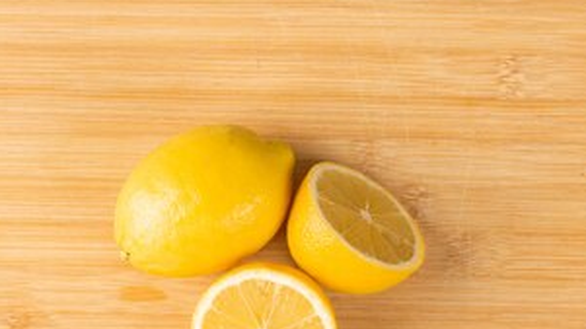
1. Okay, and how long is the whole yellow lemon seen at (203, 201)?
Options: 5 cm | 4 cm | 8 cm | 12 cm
8 cm
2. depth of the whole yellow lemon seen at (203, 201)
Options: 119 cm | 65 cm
65 cm
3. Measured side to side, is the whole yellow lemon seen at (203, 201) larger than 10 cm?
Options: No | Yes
No
